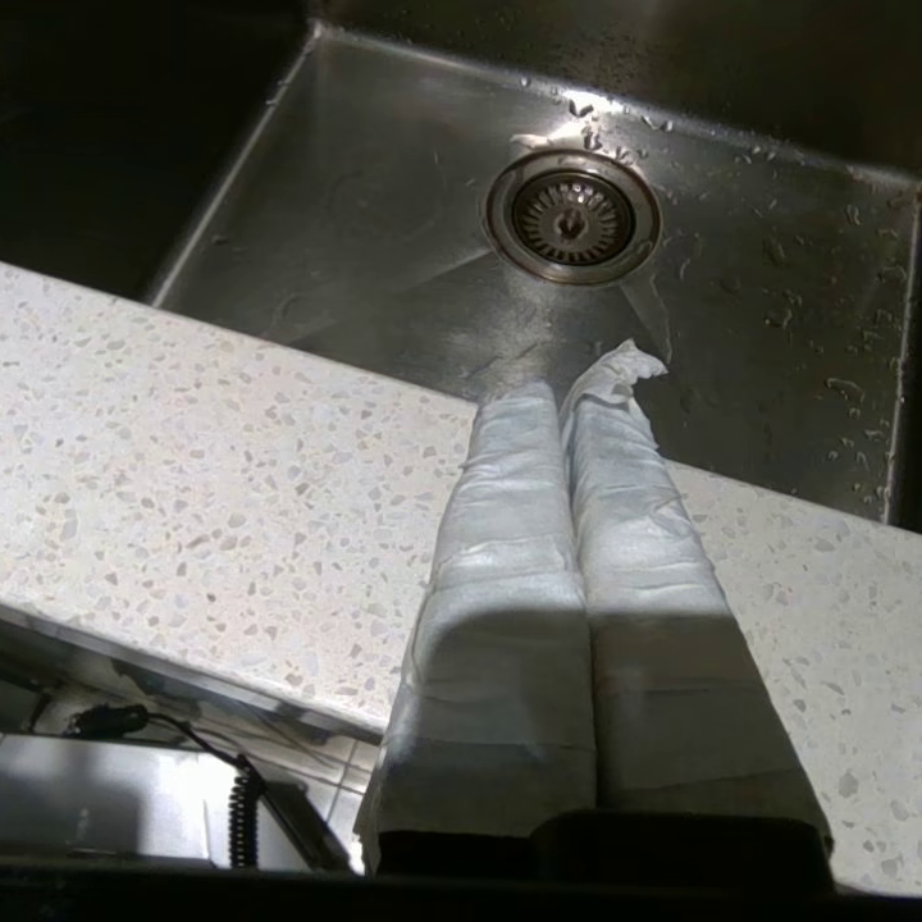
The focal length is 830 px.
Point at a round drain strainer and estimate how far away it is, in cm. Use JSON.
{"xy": [569, 202], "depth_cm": 60.6}
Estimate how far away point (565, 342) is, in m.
0.555
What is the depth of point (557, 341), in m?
0.556
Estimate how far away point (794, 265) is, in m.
0.588
